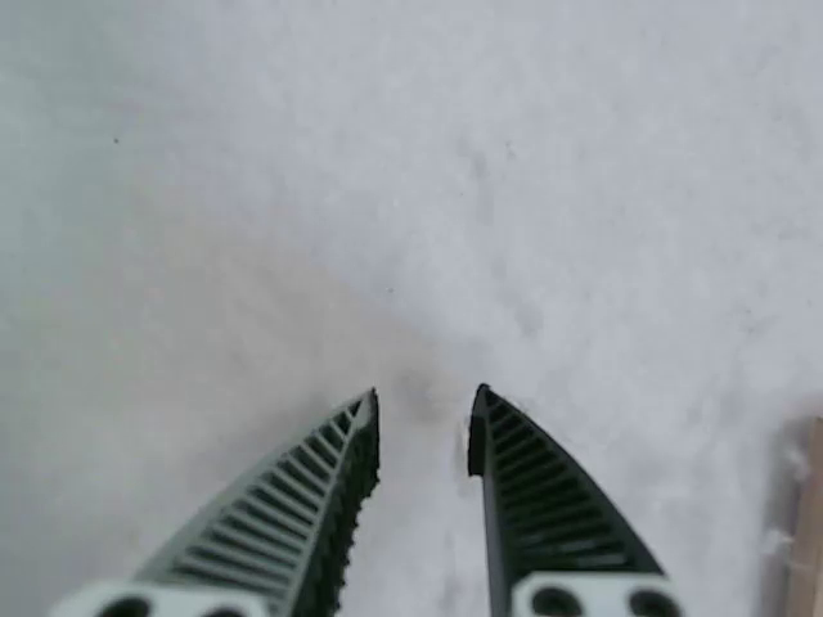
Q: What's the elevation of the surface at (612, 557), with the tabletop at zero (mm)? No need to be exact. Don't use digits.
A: Fifty-four millimetres.
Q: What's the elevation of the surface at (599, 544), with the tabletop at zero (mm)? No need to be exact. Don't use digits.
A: Fifty-one millimetres.
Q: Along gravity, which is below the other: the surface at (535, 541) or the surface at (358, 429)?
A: The surface at (358, 429).
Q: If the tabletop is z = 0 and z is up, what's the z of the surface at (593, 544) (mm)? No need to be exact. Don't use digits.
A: Fifty-one millimetres.
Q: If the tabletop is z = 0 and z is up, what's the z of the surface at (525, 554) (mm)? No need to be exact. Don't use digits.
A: Fifty-two millimetres.
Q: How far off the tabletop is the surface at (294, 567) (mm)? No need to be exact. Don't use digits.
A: Fifty-six millimetres.
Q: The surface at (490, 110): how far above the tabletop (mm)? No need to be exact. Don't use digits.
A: Zero millimetres.
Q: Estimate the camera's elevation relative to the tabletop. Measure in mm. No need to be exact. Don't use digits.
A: One hundred thirty-four millimetres.
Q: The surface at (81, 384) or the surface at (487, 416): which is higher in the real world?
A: The surface at (487, 416).
